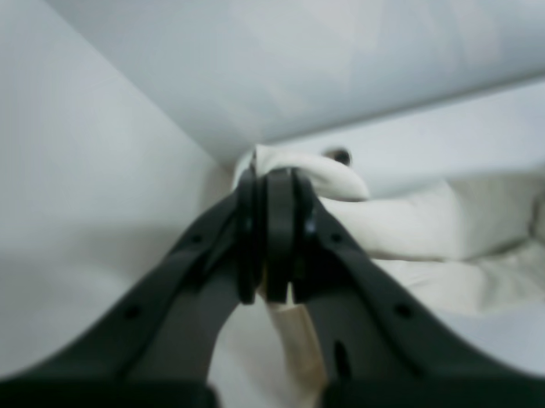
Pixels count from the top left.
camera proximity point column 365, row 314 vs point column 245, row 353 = point column 365, row 314
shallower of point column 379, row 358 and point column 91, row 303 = point column 379, row 358
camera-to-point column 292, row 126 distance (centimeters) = 69.1
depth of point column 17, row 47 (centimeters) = 46.0
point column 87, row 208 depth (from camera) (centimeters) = 54.0
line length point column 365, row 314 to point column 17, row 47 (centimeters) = 61.4
